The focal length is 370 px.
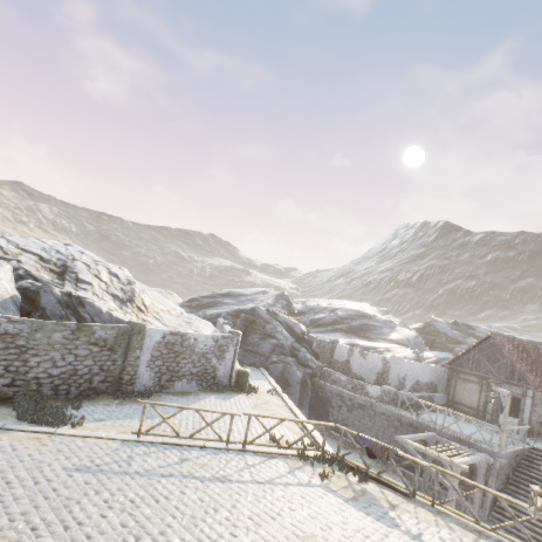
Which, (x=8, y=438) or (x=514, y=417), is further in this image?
(x=514, y=417)

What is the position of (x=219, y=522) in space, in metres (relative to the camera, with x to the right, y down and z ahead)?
(-1.16, 5.82, 8.47)

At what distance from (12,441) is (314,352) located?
23661 millimetres

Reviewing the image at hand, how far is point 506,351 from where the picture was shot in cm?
2287

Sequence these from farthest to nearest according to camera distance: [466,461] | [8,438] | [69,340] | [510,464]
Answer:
[510,464]
[466,461]
[69,340]
[8,438]

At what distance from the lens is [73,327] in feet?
49.5

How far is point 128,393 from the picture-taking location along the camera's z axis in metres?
16.5

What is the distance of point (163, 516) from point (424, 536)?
6543mm

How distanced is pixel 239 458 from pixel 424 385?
18.3 metres

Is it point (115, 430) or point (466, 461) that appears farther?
point (466, 461)

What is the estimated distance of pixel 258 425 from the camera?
15592mm

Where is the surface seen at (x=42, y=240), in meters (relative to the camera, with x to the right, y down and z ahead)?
(-15.77, -1.98, 27.15)

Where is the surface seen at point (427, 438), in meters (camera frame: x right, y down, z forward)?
(8.48, 9.08, 19.35)

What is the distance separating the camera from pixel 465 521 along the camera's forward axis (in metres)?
10.3

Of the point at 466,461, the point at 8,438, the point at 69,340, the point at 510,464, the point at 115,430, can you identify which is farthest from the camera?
the point at 510,464

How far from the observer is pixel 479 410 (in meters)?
24.2

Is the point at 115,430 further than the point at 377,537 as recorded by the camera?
Yes

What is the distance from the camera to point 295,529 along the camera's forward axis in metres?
8.64

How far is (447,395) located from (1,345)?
2629cm

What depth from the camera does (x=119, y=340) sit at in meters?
16.4

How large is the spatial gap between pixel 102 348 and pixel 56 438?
487 cm

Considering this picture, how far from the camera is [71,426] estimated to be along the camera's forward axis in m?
12.3

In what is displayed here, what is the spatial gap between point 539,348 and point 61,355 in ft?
104
